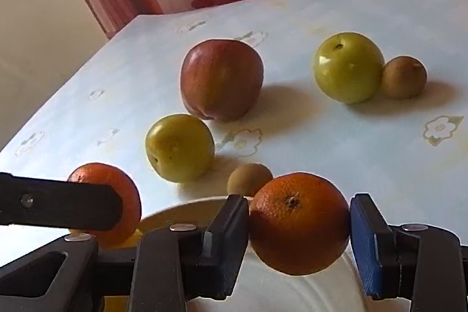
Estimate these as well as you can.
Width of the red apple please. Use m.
0.062
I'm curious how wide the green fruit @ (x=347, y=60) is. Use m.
0.045
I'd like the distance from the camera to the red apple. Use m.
0.338
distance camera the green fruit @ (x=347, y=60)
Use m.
0.304
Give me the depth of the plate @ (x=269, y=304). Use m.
0.212
